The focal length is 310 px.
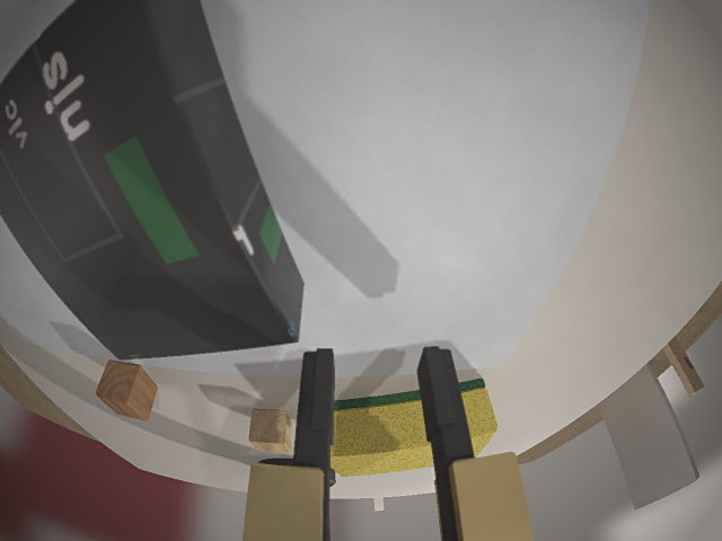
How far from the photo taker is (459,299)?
0.122 metres

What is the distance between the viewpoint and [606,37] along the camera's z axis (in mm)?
53

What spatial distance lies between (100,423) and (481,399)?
1.313 feet

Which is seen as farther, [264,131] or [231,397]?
[231,397]

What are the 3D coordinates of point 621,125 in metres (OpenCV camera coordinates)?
(0.090, -0.050, 0.072)

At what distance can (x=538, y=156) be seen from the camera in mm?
81

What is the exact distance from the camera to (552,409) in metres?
0.248

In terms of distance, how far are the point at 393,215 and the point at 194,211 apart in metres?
0.058

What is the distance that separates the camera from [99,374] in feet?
0.529

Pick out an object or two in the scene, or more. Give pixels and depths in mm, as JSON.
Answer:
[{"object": "block", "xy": [271, 431], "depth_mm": 174}, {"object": "box", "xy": [142, 185], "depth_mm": 52}, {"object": "sponge", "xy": [399, 431], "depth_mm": 157}, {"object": "cube", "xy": [126, 390], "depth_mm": 134}]

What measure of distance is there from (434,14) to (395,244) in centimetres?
7.1

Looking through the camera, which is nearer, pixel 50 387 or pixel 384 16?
pixel 384 16

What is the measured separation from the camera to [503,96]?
0.228ft

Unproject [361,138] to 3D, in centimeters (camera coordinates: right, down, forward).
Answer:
(0.0, -3.5, 7.7)

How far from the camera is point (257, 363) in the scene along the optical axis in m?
0.145

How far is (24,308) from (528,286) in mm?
287

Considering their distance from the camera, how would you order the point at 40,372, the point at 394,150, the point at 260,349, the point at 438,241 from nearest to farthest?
the point at 394,150 < the point at 438,241 < the point at 260,349 < the point at 40,372

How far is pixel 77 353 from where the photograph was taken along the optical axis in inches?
5.57
